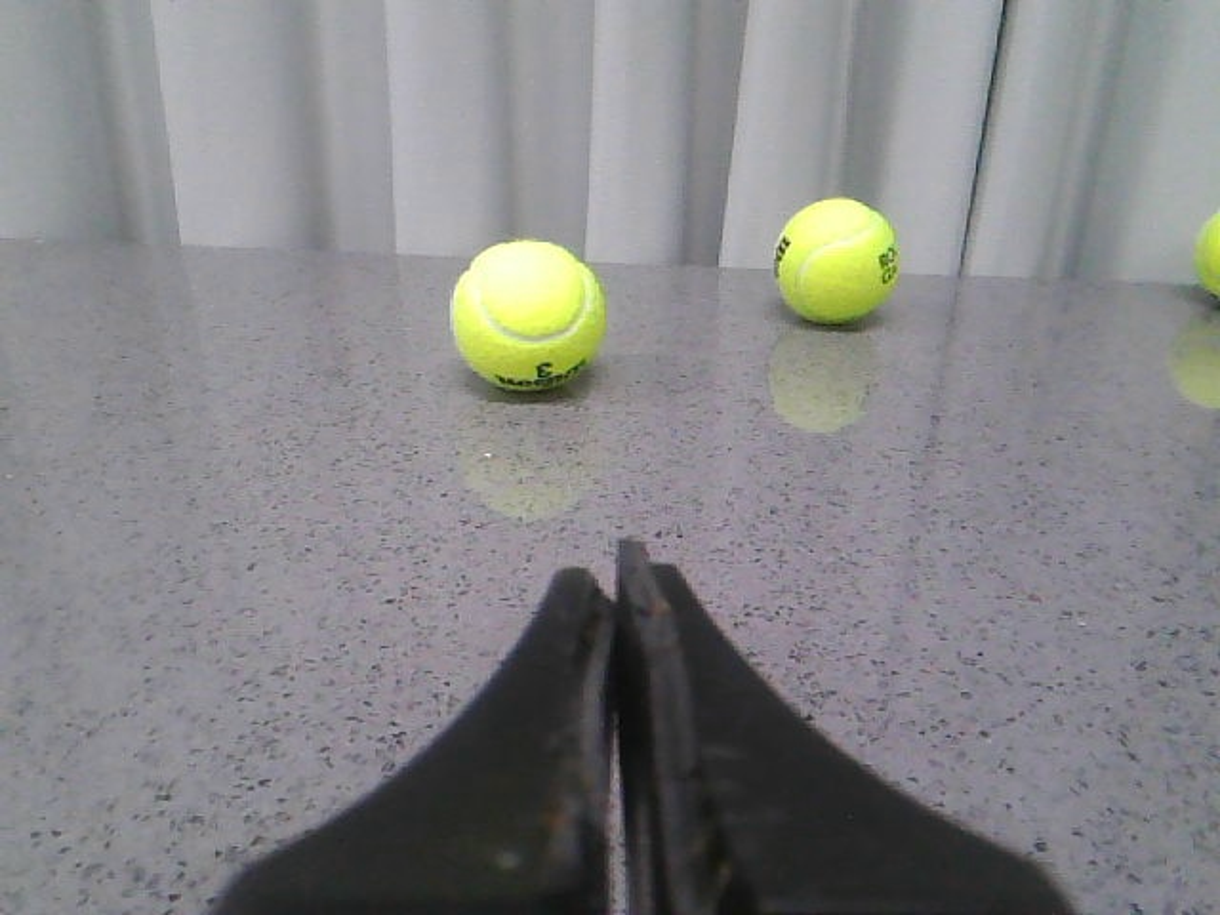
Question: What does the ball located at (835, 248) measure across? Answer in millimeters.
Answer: I'd say 62 millimeters.

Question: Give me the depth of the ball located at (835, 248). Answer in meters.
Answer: About 0.473 meters.

